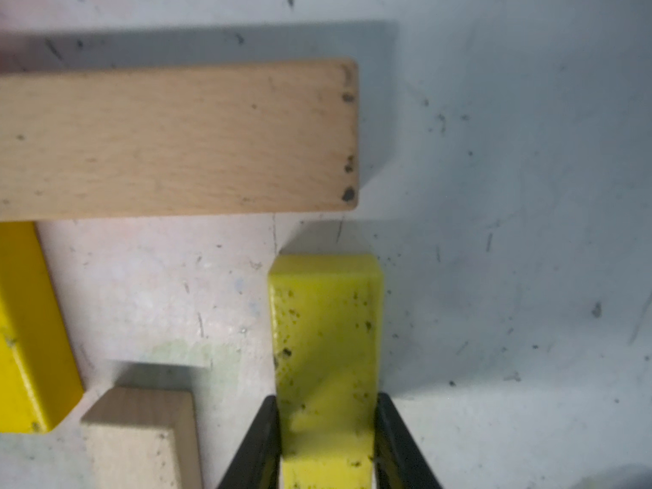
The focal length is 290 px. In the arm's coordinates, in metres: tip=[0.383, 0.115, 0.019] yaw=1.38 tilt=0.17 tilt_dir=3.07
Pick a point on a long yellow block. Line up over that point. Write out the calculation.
Long yellow block: pixel (326, 290)
Spot straight below the gripper: (321, 406)
Offset right in the picture: about 0.002 m
Offset up in the picture: about 0.044 m
Picture right, in the arm's axes = (cos(yaw), sin(yaw)) = (cos(1.38), sin(1.38)) = (0.190, 0.982)
Picture up, in the arm's axes = (-sin(yaw), cos(yaw)) = (-0.982, 0.190)
Move = offset right * picture right + offset up * picture up = 0.002 * (0.190, 0.982) + 0.044 * (-0.982, 0.190) = (-0.043, 0.010) m
Goal = tip + move = (0.383, 0.115) + (-0.043, 0.010) = (0.340, 0.125) m
Distance to move = sqrt((-0.043)^2 + 0.010^2) = 0.044 m
Already lined up (within 0.02 m)? 0.044 >= 0.02, so no
